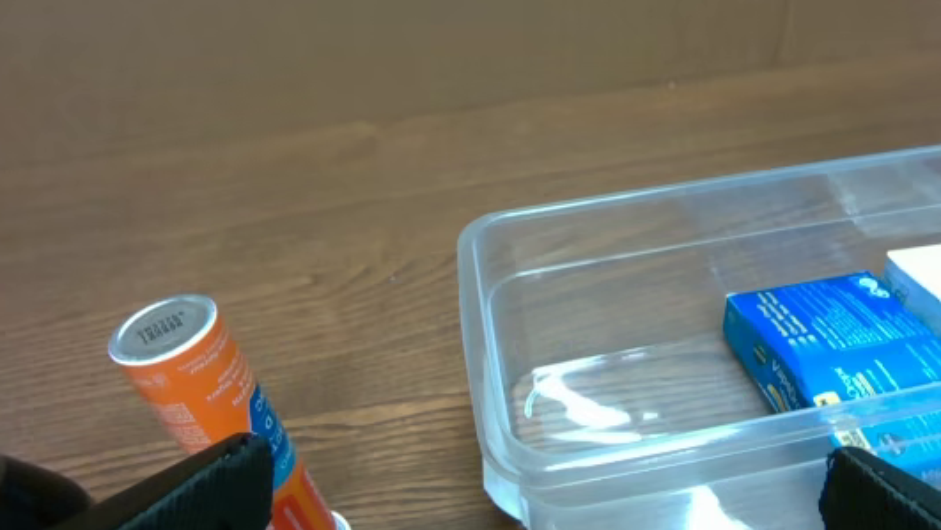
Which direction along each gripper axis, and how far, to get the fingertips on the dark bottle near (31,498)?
17.2 cm to the left, then 8.2 cm down, then 6.5 cm forward
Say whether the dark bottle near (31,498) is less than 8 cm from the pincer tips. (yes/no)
No
